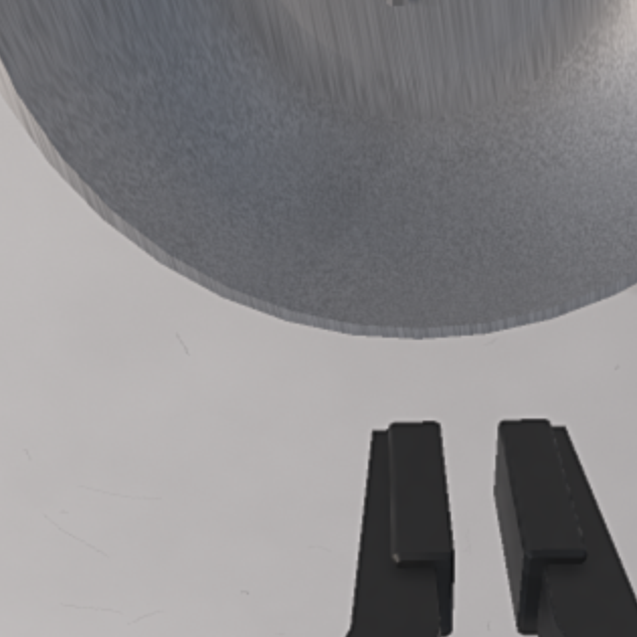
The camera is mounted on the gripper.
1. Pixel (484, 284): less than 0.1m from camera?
No.
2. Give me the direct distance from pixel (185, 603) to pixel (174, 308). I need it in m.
~0.123m.
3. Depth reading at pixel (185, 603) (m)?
~0.311m.
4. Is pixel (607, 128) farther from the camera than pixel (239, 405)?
No.
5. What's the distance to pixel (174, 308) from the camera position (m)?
~0.241m.
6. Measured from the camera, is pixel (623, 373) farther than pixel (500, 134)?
Yes.
